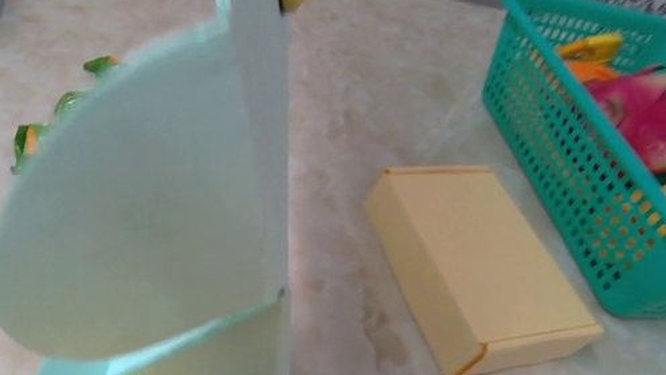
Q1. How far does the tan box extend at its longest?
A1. 6 in

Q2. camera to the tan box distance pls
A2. 14 in

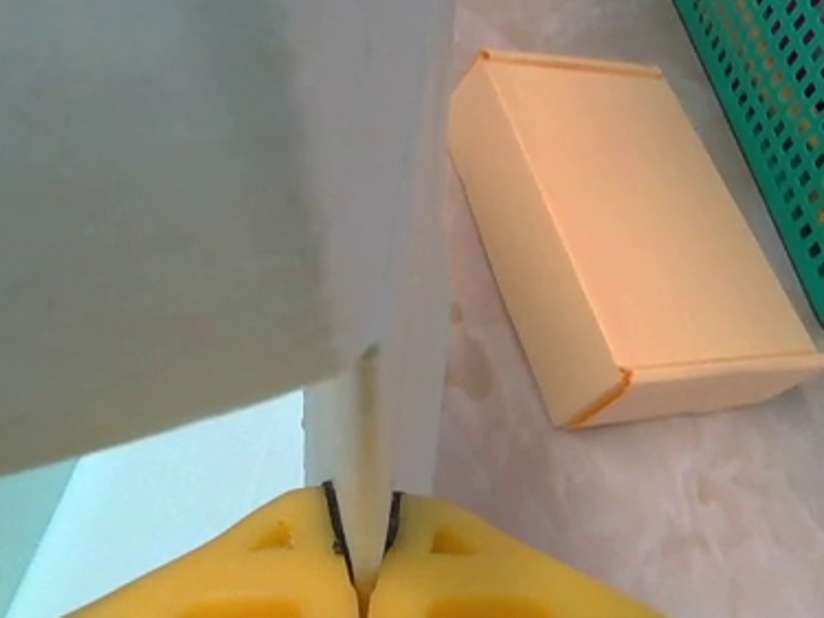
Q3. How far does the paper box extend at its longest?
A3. 6 in

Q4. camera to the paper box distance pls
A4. 13 in

